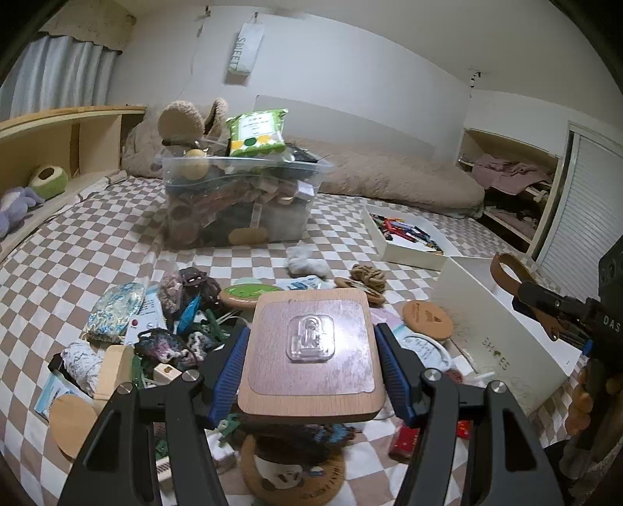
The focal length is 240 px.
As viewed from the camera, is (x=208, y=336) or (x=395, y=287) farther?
(x=395, y=287)

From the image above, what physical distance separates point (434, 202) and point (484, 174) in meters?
0.54

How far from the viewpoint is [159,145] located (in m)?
0.71

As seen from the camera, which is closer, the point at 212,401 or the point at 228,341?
the point at 212,401

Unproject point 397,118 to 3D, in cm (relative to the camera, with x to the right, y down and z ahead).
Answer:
(52.0, -87.9, 114.2)

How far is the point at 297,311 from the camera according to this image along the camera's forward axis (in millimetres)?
120

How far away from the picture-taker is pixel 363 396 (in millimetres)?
84

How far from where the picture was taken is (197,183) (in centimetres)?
39.3

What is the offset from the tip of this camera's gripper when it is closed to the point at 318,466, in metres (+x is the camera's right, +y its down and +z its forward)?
(0.008, 0.141, 0.026)

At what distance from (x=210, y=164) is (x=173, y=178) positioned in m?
0.07

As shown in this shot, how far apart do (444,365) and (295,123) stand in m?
1.22

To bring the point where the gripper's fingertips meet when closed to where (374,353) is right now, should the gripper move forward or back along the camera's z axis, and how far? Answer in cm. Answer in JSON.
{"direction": "back", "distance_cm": 3.3}

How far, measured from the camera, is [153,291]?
0.926 ft

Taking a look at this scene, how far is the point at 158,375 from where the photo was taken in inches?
7.39

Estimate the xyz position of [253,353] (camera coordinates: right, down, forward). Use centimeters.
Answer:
(-2.6, 3.9, 10.2)

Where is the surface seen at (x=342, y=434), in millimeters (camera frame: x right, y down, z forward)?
(29, 147, 173)

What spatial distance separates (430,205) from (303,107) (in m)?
0.81

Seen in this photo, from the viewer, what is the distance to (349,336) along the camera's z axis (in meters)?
0.11

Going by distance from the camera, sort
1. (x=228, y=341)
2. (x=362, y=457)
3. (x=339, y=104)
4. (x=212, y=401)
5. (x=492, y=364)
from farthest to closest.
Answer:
(x=339, y=104), (x=492, y=364), (x=362, y=457), (x=228, y=341), (x=212, y=401)

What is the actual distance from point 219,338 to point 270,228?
31.5 cm

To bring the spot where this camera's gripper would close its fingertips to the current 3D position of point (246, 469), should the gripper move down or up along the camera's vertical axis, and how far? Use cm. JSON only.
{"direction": "down", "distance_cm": 12.7}

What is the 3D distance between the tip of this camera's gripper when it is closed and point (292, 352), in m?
0.03

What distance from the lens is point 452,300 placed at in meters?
0.36

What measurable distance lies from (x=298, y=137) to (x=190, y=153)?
0.81m

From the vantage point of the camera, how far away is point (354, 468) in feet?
0.54

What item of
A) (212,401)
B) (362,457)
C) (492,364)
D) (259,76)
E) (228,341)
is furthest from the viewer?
(259,76)

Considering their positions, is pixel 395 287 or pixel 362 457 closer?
pixel 362 457
